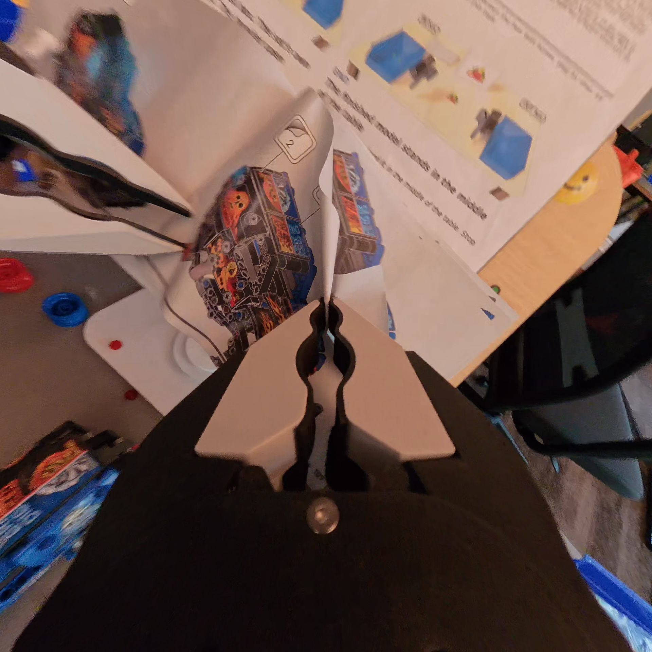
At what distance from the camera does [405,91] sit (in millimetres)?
149

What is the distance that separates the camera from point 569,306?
0.82m

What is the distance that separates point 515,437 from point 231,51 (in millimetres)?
1717

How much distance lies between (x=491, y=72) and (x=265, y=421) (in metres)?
0.20

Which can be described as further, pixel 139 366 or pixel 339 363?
pixel 139 366

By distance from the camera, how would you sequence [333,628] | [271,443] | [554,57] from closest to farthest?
[333,628] < [271,443] < [554,57]

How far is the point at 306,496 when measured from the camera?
0.05 m

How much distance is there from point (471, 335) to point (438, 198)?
0.08 meters

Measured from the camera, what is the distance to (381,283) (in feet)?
0.47

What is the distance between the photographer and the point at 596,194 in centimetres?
14.7

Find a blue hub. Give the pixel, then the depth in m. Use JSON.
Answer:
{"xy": [65, 308], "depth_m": 0.281}

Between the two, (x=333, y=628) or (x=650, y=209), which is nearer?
(x=333, y=628)

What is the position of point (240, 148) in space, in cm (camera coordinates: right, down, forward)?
(-4.5, -9.4, 14.5)

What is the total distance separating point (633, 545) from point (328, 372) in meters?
2.23

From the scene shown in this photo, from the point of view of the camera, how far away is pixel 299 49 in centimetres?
15.3

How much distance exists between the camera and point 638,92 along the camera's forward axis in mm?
142

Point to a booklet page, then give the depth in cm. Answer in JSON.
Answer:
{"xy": [326, 211], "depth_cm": 12.2}

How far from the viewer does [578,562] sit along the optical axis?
0.964ft

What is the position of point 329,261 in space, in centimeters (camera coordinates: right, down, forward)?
(0.2, -2.9, 12.3)
